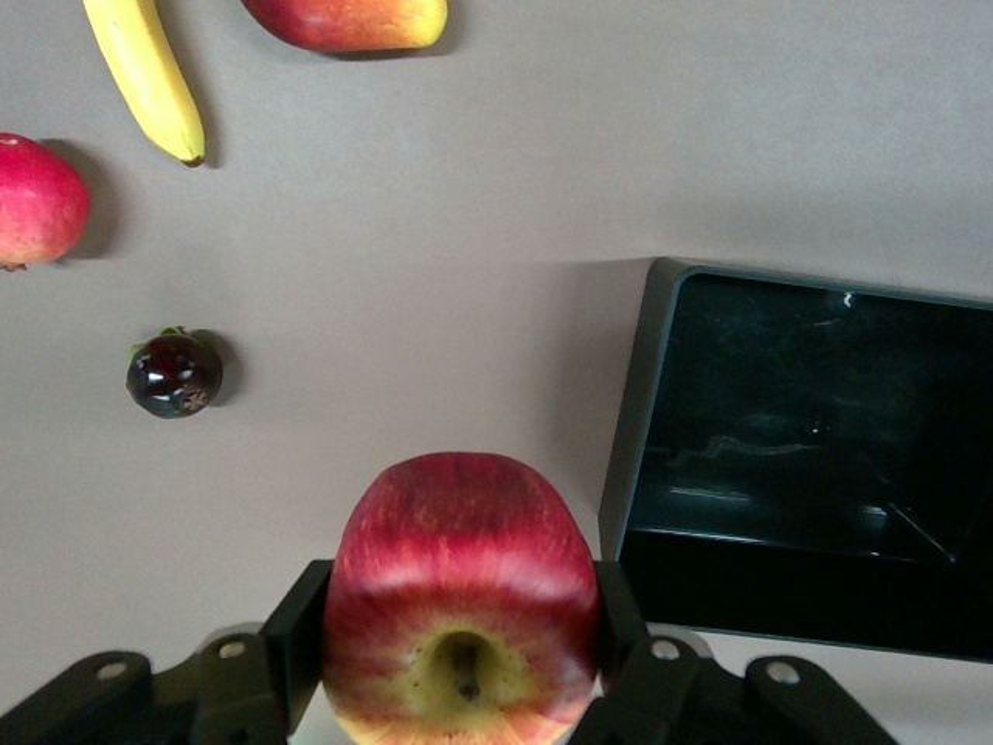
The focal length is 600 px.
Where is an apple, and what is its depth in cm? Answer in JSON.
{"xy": [461, 607], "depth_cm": 12.3}
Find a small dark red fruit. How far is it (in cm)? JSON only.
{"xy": [172, 373], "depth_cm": 40.9}
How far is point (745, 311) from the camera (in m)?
0.430
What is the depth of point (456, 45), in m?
0.379
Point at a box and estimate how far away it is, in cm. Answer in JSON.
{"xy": [630, 464], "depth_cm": 38.1}
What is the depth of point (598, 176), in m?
0.404
